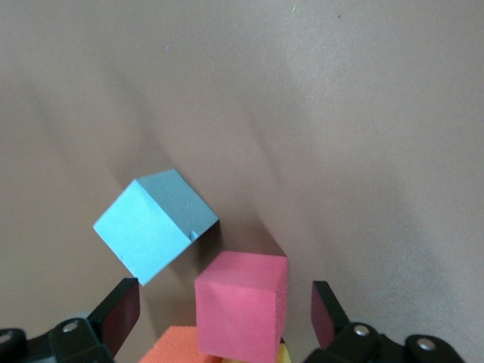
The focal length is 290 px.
the block located at x=159, y=215 width estimate = 80 mm
